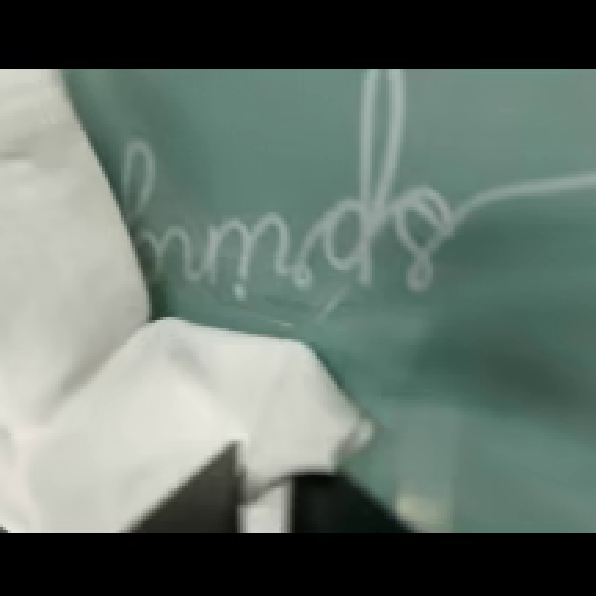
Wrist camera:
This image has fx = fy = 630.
sensor-to-point at <321, 509> distance ... 5.7 in
camera range to the point at <533, 266> ... 5.5 in
the point at <481, 280> observed depth ... 5.6 in
measured depth of the point at <478, 177> ... 5.3 in
sensor-to-point at <500, 183> distance ... 5.2 in
